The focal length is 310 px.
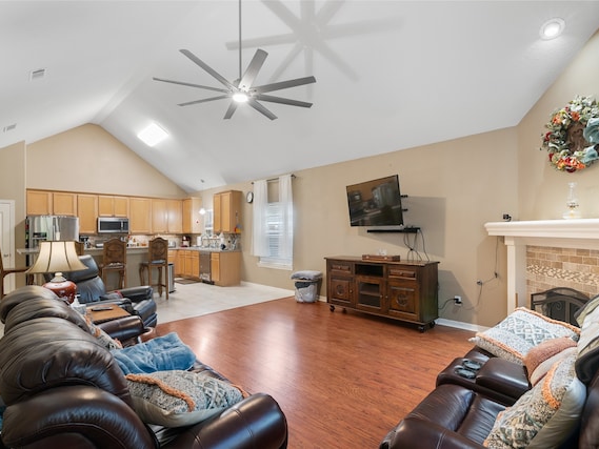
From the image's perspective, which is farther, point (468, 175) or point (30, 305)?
point (468, 175)

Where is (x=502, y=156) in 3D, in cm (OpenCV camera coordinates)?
(253, -85, 385)

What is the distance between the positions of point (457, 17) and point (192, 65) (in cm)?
352

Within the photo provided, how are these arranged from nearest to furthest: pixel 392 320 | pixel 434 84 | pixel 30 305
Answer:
pixel 30 305 → pixel 434 84 → pixel 392 320

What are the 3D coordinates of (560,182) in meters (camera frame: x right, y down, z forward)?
(2.73, -0.44, 3.21)

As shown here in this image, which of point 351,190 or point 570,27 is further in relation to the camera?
point 351,190

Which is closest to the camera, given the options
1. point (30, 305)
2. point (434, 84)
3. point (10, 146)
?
point (30, 305)

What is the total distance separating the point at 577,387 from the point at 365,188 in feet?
13.0

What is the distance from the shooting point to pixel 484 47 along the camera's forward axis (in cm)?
312

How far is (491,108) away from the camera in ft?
12.2

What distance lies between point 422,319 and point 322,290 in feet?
7.18

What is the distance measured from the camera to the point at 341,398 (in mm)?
2500

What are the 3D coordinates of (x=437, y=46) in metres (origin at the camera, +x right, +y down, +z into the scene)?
(1.45, -1.86, 3.24)

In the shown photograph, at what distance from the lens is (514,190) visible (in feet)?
12.3

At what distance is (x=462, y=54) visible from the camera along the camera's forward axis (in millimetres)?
3239

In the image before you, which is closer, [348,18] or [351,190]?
[348,18]

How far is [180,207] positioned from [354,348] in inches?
298

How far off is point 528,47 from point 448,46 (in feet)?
2.41

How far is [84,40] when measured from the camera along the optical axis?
308cm

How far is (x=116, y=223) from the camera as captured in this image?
822 centimetres

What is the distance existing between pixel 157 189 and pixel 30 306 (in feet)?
27.4

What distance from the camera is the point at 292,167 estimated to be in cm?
637

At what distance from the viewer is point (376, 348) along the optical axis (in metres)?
3.51
